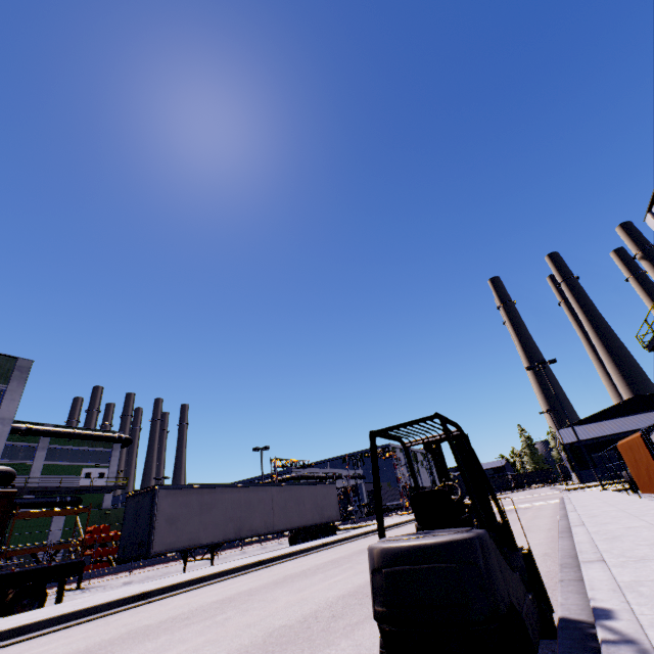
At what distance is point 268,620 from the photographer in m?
5.81

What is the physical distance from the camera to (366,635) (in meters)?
4.40

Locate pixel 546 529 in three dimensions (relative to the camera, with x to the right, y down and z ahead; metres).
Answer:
(7.54, 6.97, 11.24)

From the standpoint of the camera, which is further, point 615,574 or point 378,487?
point 615,574

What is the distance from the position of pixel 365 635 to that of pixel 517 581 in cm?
255

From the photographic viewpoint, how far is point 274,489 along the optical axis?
21172mm

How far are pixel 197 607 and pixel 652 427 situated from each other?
5840cm

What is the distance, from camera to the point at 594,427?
161ft

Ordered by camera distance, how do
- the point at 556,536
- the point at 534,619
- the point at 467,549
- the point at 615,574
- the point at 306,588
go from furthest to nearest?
the point at 556,536 > the point at 306,588 > the point at 615,574 > the point at 534,619 > the point at 467,549

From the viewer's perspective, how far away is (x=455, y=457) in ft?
10.5

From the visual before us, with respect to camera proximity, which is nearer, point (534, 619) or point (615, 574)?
point (534, 619)

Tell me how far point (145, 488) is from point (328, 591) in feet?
40.6

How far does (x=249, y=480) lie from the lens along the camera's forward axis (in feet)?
232

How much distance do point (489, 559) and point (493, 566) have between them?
50mm

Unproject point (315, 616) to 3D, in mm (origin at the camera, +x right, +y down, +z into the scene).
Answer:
(-201, 4959, 5598)

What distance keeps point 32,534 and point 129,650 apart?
33.9 meters

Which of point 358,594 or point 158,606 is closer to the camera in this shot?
point 358,594

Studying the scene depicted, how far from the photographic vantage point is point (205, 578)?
1144 cm

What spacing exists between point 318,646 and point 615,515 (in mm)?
10423

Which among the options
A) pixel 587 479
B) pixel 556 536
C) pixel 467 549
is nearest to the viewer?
pixel 467 549

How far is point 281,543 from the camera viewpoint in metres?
26.7

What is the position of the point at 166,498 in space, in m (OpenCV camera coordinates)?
(-7.65, 8.13, 15.54)

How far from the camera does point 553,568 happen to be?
6191 millimetres
